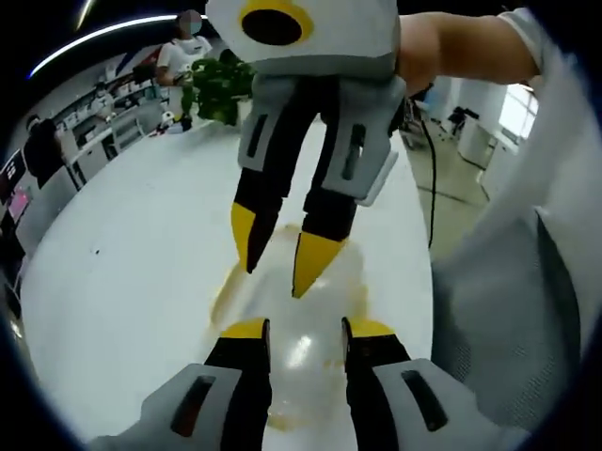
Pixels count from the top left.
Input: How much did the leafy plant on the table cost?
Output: The photo can't tell me that.
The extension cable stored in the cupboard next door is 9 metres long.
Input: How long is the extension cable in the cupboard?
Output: 9 metres
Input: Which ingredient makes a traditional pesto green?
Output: Fresh basil
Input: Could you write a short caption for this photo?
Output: Grippers with yellow tips meet above a white table in a busy workspace.
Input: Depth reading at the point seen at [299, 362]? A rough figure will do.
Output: About 172 millimeters
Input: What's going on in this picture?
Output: A wide-angle view shows grey and black gripper fingers with yellow tips over a white table, with a leafy green plant and people in the background.
